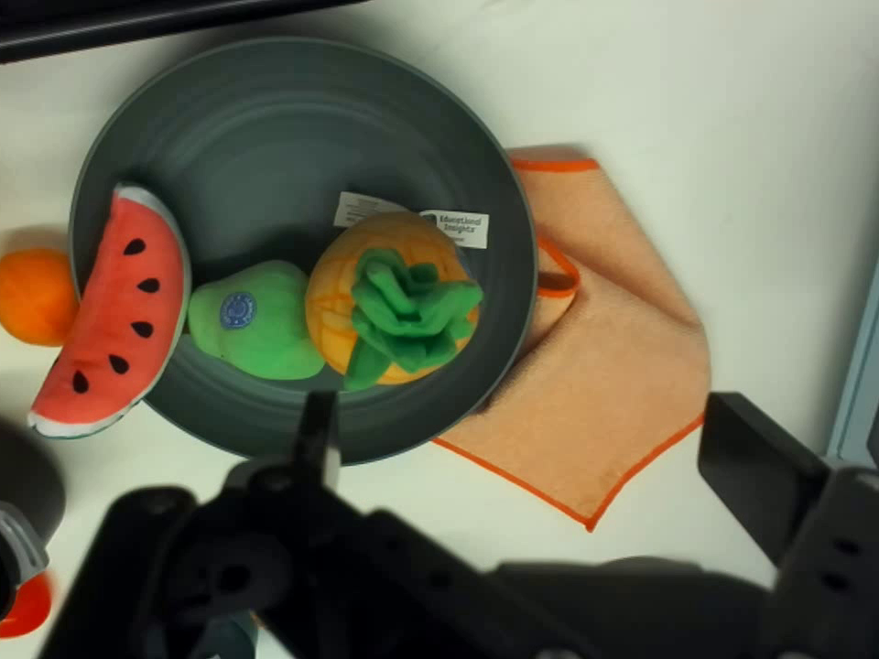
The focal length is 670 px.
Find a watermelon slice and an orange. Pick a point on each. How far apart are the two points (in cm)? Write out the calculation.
Watermelon slice: at (127, 326), depth ≈ 34.1 cm
Orange: at (29, 280), depth ≈ 35.8 cm
Difference in the image plane ≈ 6.3 cm
Depth difference = 35.8 - 34.1 = 1.7 cm
Total distance = sqrt(difference in the image plane^2 + depth difference^2) = sqrt(6.3^2 + 1.7^2) = 6.5 cm
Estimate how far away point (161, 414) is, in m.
0.40
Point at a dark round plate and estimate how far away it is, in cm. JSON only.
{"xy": [282, 122], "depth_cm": 34.4}
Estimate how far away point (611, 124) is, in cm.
35.7
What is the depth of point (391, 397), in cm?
42.8
